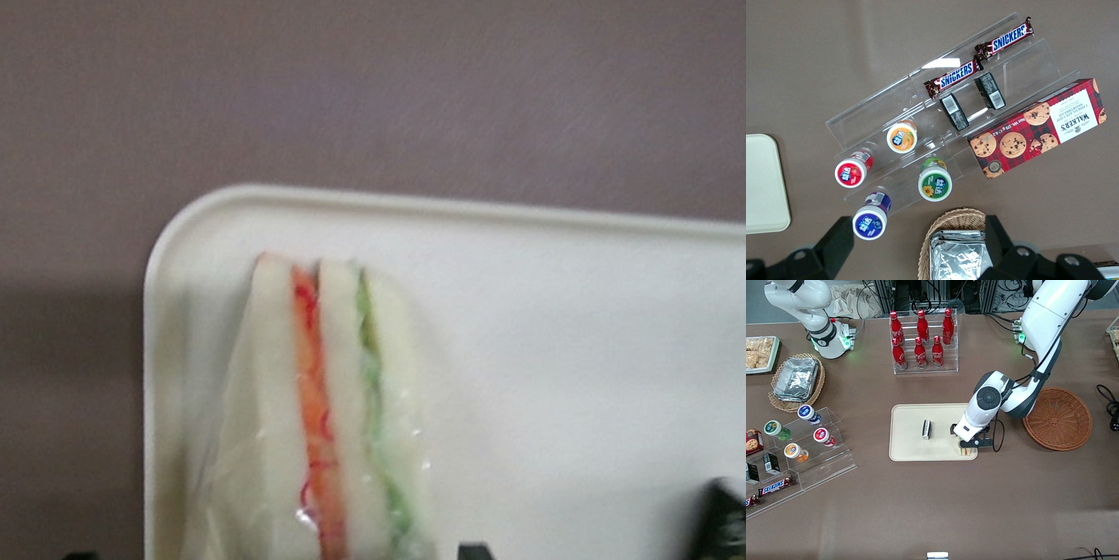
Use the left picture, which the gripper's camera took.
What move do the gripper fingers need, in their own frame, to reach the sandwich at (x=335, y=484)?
Right: 0.1 inches, up: 0.7 inches and forward: 0.0 inches
